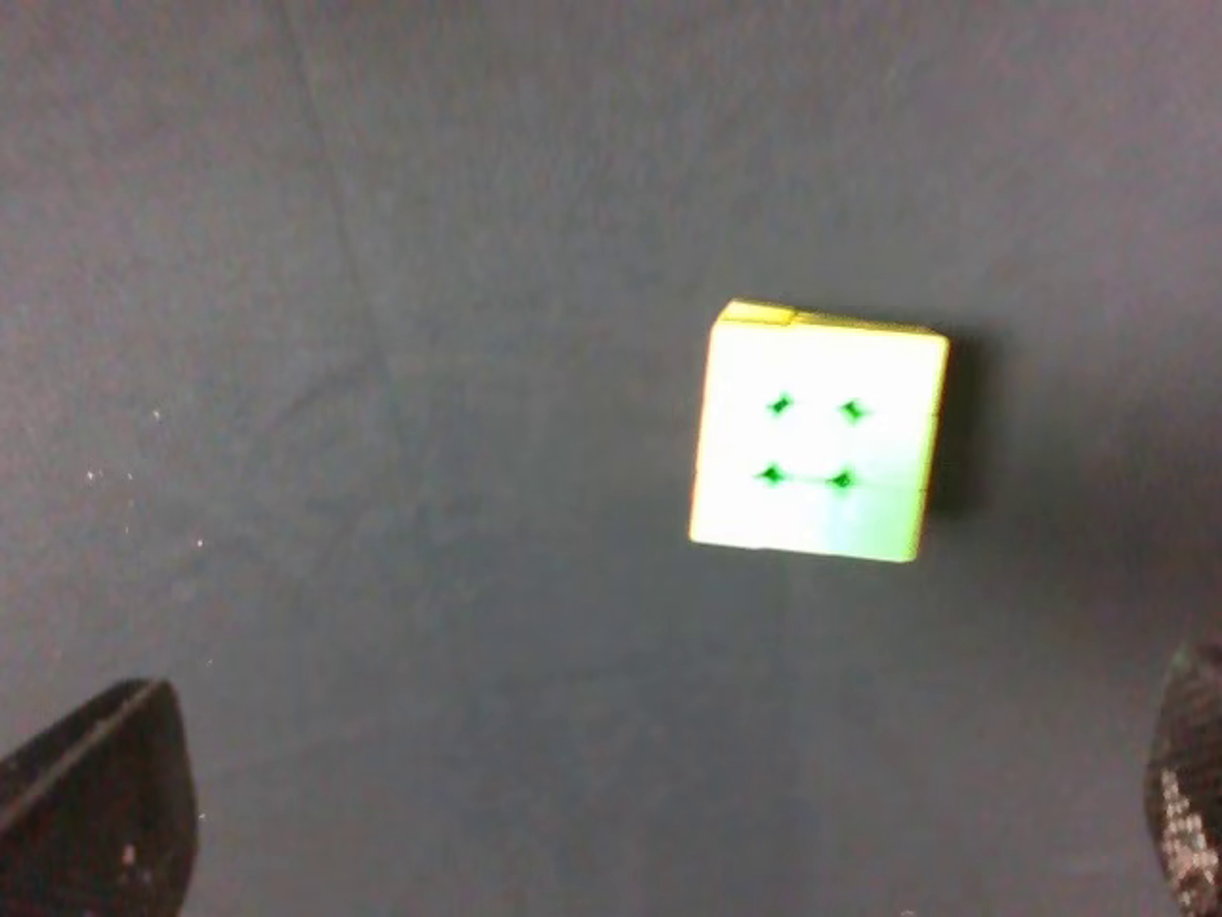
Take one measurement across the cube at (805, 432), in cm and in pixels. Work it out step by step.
Actual span ≈ 5.7 cm
Edge pixels: (702, 418), (932, 451)
Apparent span = √((932 - 702)² + (451 - 418)²) = 232 px
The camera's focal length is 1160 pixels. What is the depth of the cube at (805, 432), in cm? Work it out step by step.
Depth = focal length · actual span / apparent span = 1160 · 5.7 / 232 = 28.5 cm
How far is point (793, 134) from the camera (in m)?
0.322
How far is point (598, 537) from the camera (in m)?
0.354
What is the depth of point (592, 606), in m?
0.359
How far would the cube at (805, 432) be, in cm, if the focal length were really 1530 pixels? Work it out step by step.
Depth = focal length · actual span / apparent span = 1530 · 5.7 / 232 = 37.6 cm
